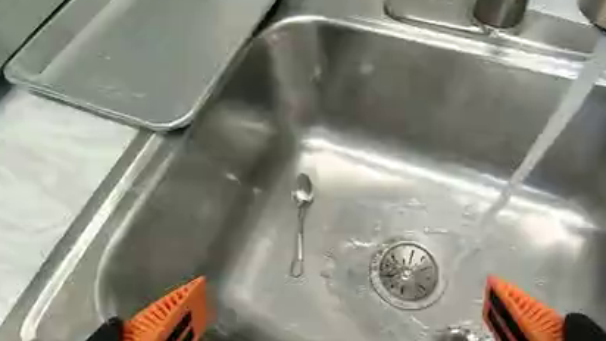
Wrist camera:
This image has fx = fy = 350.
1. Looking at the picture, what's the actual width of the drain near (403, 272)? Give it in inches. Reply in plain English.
The physical width of the drain near (403, 272) comes out to 3.8 inches.
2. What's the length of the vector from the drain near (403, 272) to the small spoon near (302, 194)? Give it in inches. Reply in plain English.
The actual distance between the drain near (403, 272) and the small spoon near (302, 194) is close to 7.6 inches.
